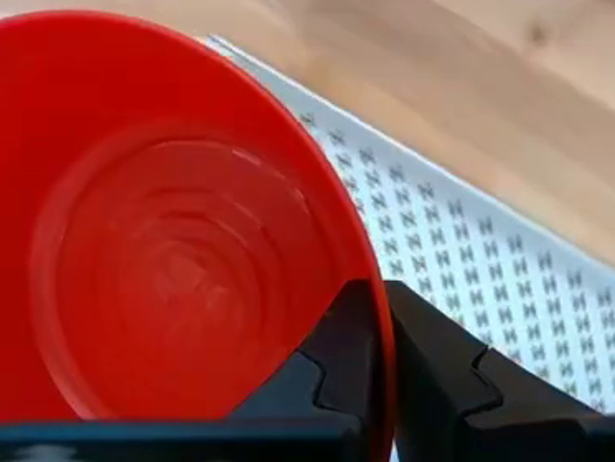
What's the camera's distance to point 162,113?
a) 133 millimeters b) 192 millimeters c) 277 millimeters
a
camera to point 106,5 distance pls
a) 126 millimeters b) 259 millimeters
b
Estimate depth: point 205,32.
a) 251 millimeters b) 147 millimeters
a
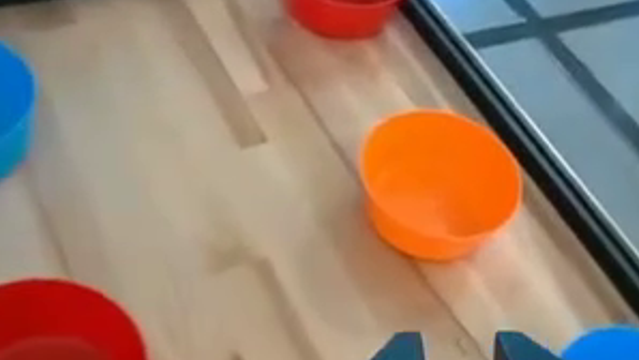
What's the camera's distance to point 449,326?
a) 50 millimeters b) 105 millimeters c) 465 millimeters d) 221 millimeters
c
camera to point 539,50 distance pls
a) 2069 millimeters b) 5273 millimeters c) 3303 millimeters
a
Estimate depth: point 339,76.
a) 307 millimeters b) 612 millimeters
b
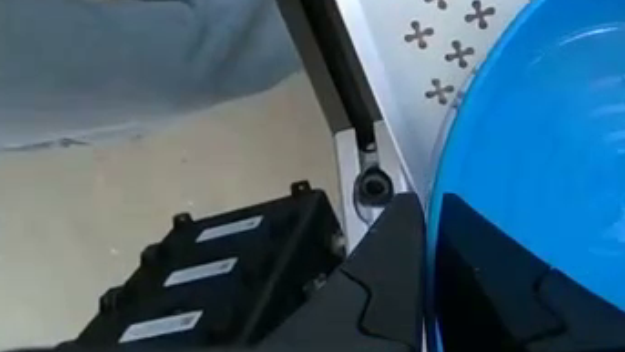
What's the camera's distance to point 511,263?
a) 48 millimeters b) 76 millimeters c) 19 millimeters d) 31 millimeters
b
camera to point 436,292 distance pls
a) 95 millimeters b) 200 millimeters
a
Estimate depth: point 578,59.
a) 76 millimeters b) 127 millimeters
b
